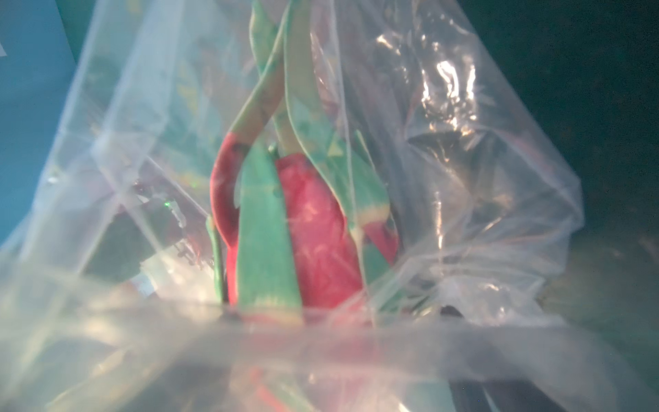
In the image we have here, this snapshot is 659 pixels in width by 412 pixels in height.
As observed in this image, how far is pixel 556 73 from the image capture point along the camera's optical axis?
2.85 inches

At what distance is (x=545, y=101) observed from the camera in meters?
0.07

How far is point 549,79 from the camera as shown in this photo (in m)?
0.07

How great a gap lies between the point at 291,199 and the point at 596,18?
3.97 inches

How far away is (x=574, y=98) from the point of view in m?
0.07

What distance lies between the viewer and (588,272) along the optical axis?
86mm

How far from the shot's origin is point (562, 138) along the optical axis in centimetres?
7.5

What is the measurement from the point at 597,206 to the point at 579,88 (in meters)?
0.04

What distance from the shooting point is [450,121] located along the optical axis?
77 millimetres

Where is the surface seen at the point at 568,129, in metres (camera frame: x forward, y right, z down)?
(0.074, 0.077, -0.020)

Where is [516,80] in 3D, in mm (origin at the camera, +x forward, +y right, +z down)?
(75, 61, -36)

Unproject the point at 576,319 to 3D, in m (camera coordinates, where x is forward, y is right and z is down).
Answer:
(0.096, 0.103, 0.048)

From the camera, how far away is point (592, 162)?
74 mm

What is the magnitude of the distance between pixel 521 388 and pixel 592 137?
73 millimetres

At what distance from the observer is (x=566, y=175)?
0.08m

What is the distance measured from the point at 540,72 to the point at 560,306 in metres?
0.09
